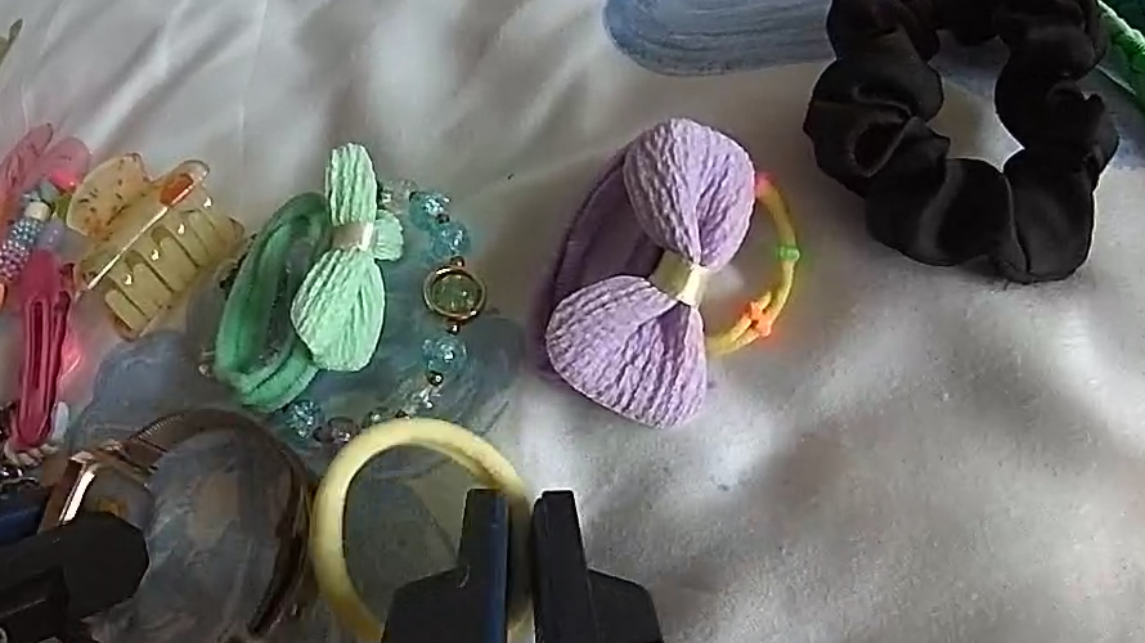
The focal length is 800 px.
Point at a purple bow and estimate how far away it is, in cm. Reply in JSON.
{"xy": [668, 207], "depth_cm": 12.4}
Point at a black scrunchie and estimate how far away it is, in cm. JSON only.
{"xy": [1024, 219], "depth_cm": 11.2}
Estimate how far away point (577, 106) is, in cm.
17.2
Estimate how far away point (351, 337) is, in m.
0.14
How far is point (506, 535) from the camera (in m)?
0.11
